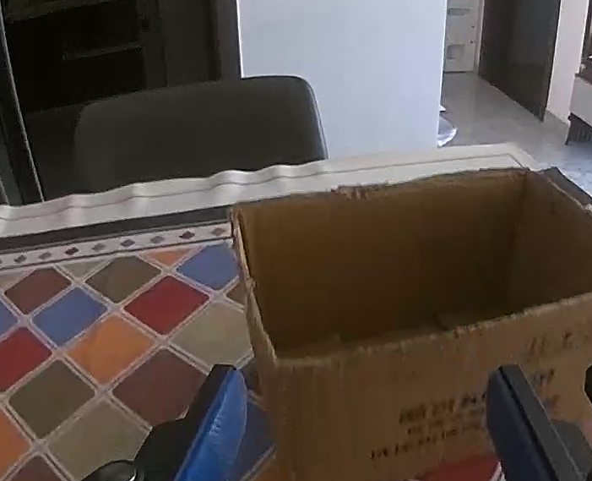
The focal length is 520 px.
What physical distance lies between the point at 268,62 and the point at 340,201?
1145mm

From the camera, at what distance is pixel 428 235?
0.384m

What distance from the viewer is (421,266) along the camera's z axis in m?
0.402

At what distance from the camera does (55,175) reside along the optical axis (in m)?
2.440

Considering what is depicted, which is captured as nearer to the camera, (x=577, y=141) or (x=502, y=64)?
(x=577, y=141)

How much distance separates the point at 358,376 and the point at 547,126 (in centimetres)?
292.2

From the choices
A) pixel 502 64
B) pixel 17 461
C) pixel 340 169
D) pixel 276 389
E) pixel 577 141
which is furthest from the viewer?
pixel 502 64

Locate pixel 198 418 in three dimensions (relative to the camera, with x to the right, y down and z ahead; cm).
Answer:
(-2.0, 3.5, 9.9)

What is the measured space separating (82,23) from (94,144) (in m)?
2.774

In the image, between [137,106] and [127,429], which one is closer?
[127,429]

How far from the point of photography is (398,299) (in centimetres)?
41.6

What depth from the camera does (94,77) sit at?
311.0 cm

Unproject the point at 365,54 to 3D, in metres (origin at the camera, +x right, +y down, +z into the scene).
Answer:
(0.190, -0.536, 1.420)

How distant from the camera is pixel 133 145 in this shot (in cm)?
72.1

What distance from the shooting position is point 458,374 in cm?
25.6

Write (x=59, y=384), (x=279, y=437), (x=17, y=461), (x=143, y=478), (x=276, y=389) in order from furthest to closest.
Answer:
(x=59, y=384) > (x=17, y=461) > (x=279, y=437) > (x=276, y=389) > (x=143, y=478)

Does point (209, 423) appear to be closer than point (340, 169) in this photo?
Yes

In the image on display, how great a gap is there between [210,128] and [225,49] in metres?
0.720

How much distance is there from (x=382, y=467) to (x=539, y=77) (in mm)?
3149

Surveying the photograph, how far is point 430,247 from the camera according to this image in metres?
0.392

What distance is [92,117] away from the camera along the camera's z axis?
70.7 centimetres

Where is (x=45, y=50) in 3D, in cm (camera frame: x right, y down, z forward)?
(-168.6, -122.7, 297.9)

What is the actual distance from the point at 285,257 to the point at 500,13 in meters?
3.539
